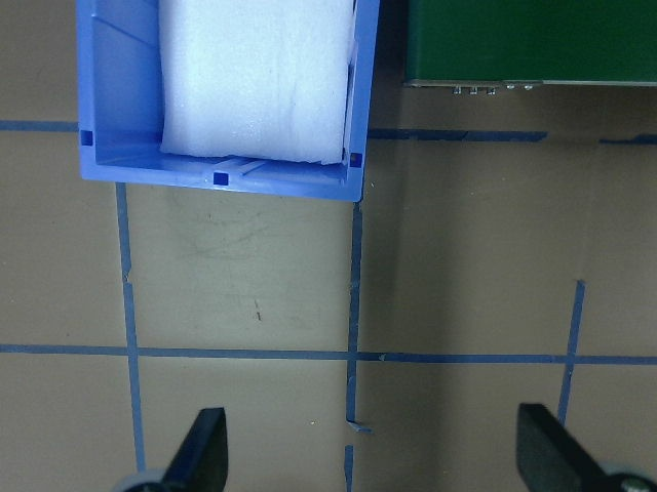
1. Would you say point x=239, y=291 sits under 10 inches away from the camera? Yes or no?
No.
2. Would you say point x=508, y=43 sits under 10 inches away from the camera? Yes or no?
No.
3. Would you say point x=168, y=251 sits under 30 inches away from the camera? Yes or no?
Yes.
4. Would you say point x=48, y=72 sits under 40 inches away from the camera? Yes or no?
Yes.
